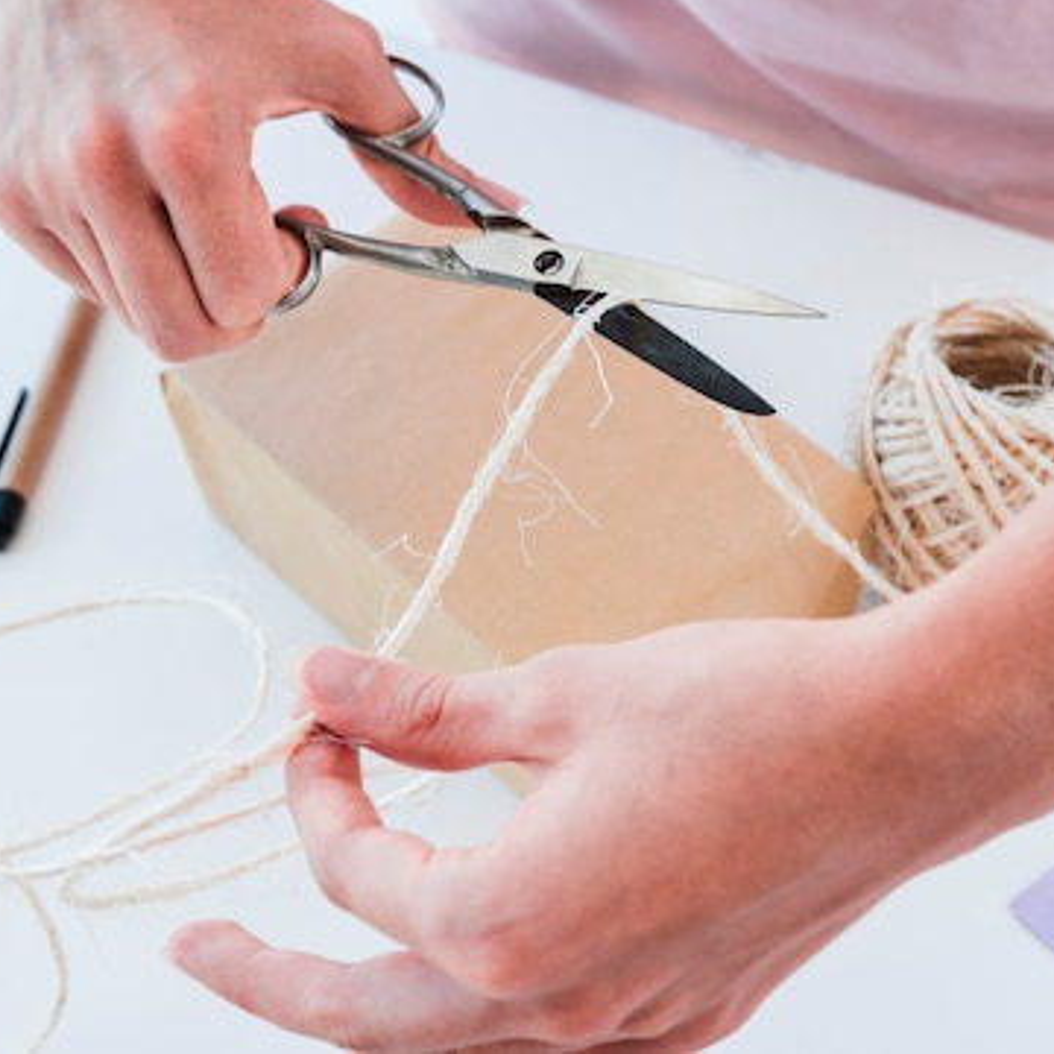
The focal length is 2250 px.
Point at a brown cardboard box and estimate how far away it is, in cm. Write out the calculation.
Pixel: (417, 440)
Opposite edges: (165, 393), (856, 581)
Size in pixels = √((856 − 165)² + (581 − 393)²) = 716 px
Physical size ≈ 17.0 cm
Distance from the camera = focal length × physical size / size in pixels = 2250 × 17.0 / 716 = 53.4 cm
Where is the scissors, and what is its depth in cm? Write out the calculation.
Pixel: (540, 262)
Opposite edges: (329, 121), (768, 408)
Size in pixels = √((768 − 329)² + (408 − 121)²) = 524 px
Physical size ≈ 12.1 cm
Distance from the camera = focal length × physical size / size in pixels = 2250 × 12.1 / 524 = 52.0 cm
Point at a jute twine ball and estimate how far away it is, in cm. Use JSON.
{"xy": [976, 425], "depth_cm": 52.3}
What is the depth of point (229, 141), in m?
0.50
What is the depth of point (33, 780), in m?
0.54
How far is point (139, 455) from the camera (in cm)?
60.4
